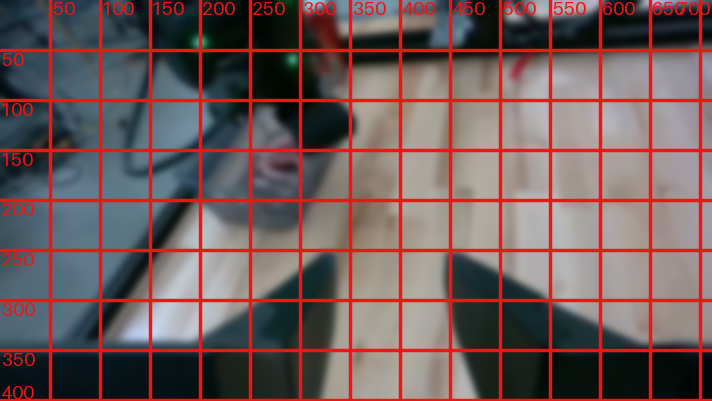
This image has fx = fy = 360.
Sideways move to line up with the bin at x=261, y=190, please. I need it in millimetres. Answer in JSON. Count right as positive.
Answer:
{"right_mm": -109}
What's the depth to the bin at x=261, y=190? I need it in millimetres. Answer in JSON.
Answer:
{"value_mm": 363}
